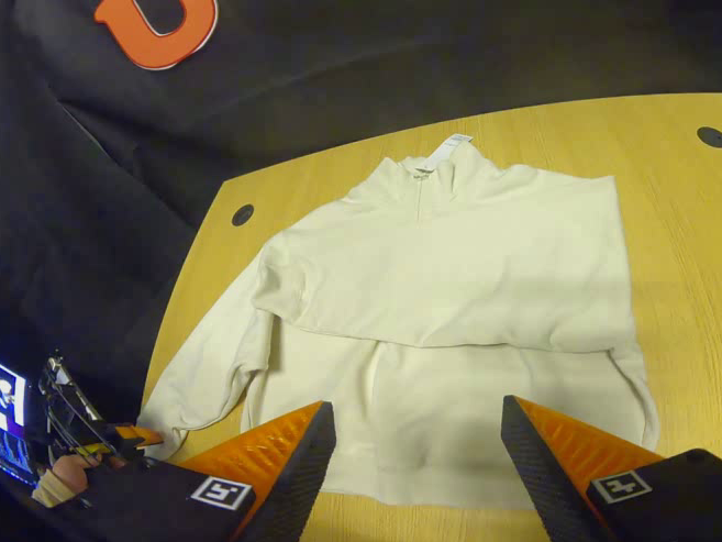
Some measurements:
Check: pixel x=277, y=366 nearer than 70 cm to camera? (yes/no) yes
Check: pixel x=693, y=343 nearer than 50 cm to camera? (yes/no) yes
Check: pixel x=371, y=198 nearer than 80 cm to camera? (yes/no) yes
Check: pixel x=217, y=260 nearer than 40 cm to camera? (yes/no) no
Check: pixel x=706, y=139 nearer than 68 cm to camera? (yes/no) yes
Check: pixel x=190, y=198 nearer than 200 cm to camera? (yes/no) yes
